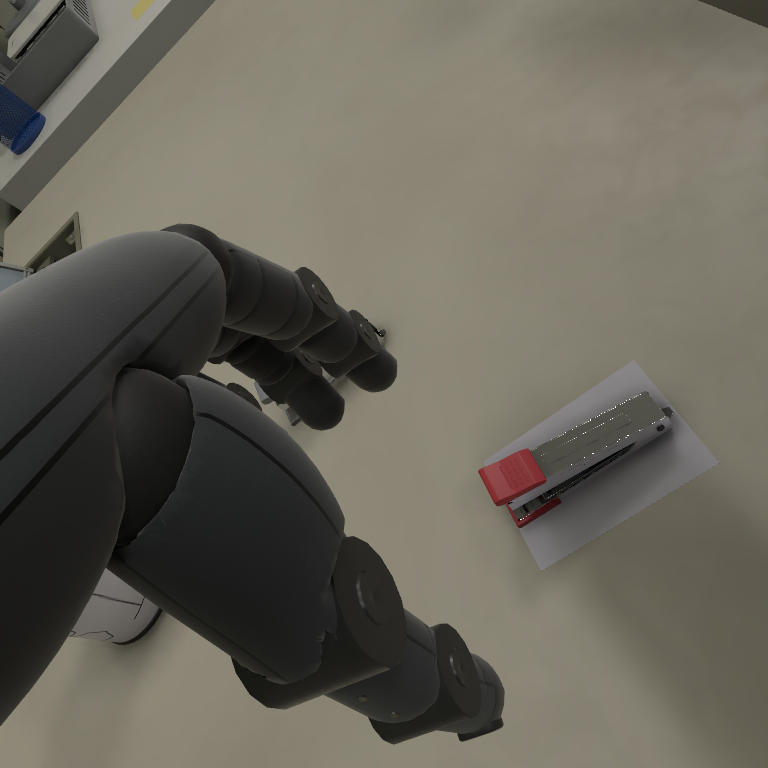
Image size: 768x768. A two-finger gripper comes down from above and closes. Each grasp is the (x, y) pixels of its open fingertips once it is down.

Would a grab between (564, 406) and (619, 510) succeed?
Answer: Yes

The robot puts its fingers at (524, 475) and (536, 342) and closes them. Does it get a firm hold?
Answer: No

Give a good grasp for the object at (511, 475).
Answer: [[559, 429], [602, 495]]

